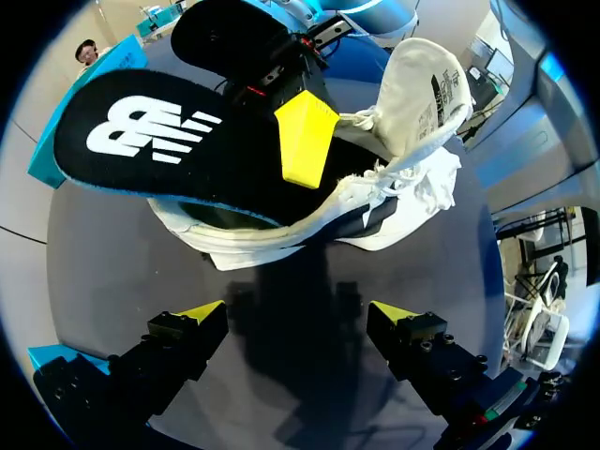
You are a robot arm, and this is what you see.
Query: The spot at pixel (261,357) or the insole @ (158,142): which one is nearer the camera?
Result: the insole @ (158,142)
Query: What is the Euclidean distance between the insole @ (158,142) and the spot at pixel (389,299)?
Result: 0.224 m
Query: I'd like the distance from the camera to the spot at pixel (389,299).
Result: 0.186 m
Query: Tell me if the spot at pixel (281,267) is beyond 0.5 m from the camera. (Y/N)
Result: N
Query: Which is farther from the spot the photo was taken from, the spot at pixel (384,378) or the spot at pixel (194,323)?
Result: the spot at pixel (384,378)
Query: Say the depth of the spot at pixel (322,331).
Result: 0.178 m
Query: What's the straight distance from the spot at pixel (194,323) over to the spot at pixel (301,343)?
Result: 0.141 m
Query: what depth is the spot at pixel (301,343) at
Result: 0.175 m
